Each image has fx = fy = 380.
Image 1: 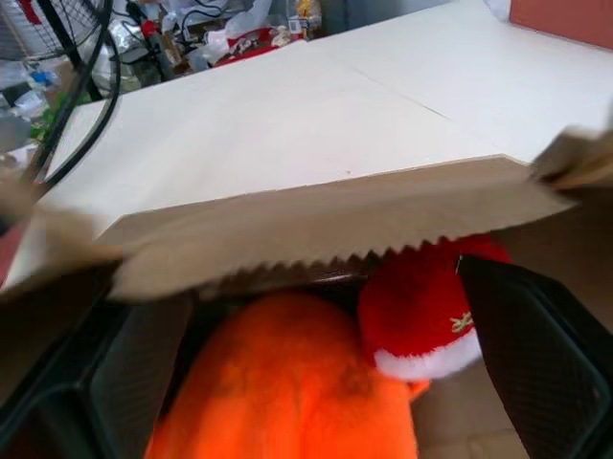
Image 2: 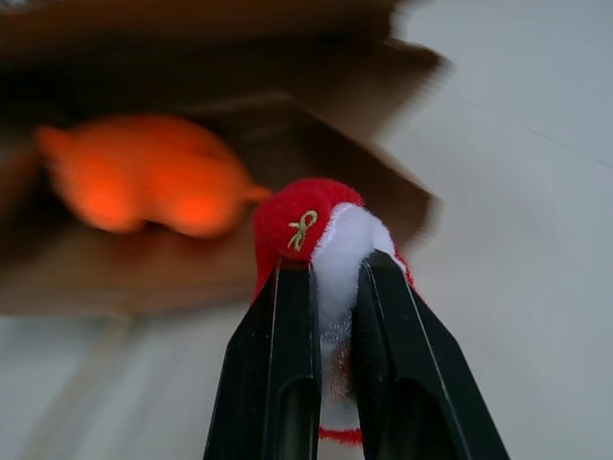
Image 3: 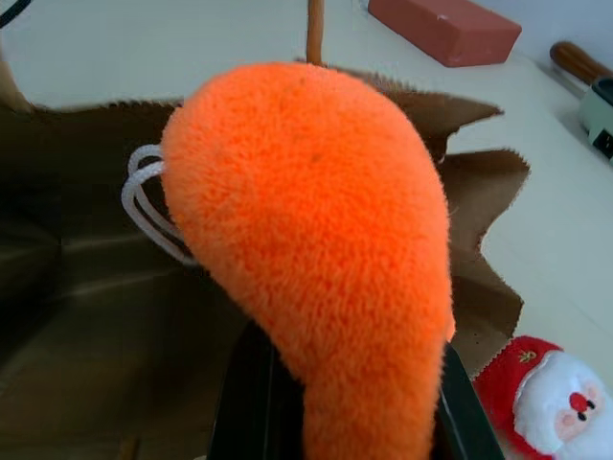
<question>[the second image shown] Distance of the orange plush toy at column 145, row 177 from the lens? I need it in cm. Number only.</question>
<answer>17.3</answer>
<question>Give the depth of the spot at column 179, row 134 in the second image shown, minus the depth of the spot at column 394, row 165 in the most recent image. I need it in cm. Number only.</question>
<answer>12.4</answer>
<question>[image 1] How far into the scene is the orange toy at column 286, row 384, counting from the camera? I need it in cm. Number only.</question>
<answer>12.6</answer>
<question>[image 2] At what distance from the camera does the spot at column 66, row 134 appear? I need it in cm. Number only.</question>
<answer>17.5</answer>
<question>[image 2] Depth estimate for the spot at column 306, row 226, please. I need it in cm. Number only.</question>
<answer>8.3</answer>
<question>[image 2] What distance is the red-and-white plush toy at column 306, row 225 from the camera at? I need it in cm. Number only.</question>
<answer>8.4</answer>
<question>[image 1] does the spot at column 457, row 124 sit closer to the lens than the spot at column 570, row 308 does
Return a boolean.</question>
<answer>False</answer>
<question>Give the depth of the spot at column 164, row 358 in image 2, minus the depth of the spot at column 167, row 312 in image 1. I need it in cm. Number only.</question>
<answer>9.4</answer>
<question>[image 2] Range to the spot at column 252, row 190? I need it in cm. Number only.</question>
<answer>19.9</answer>
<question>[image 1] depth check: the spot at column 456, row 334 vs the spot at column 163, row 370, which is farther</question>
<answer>spot at column 456, row 334</answer>
